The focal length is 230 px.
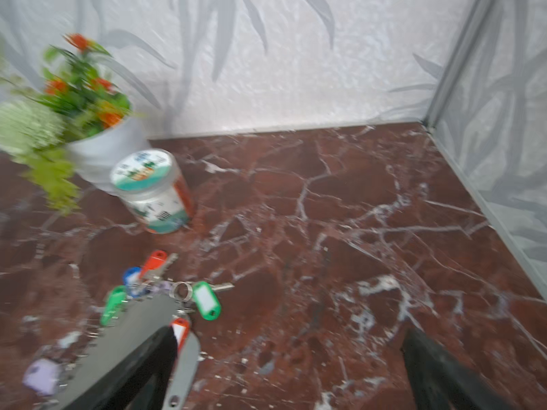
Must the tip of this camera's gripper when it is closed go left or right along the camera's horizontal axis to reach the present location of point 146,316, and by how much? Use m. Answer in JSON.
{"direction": "left", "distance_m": 0.157}

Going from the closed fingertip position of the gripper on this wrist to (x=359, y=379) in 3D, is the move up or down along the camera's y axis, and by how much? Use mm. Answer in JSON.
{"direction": "down", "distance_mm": 114}

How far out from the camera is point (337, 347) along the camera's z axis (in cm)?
24.7

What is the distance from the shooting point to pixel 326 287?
287 mm

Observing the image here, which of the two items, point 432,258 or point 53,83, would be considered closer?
point 432,258

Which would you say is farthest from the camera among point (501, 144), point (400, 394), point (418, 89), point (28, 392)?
point (418, 89)

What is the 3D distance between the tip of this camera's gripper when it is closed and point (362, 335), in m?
0.202

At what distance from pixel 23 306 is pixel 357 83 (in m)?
0.633

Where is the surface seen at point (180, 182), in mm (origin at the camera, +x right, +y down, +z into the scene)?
(-130, -30, 336)

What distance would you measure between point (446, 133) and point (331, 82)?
0.273 metres

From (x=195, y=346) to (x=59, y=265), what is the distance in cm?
24.1

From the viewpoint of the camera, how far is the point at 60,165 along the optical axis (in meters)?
0.295

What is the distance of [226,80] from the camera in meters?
0.475

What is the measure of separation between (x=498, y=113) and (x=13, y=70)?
0.879 meters

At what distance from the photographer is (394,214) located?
0.344 metres

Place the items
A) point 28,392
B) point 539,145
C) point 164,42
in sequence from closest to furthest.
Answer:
point 28,392
point 539,145
point 164,42

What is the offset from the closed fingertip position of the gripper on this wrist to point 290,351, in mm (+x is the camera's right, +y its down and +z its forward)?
(14, 98, 155)

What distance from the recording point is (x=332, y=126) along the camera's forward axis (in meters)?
0.499

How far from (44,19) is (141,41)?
14.6 centimetres

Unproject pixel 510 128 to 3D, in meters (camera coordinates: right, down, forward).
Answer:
(0.377, -0.114, 0.347)

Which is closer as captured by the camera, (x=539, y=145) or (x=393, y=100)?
(x=539, y=145)

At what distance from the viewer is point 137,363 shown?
75 mm

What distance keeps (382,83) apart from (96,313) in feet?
1.983

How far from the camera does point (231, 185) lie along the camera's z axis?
16.26 inches

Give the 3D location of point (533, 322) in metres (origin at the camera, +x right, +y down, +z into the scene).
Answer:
(0.291, 0.123, 0.240)

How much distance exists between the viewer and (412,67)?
17.78 inches
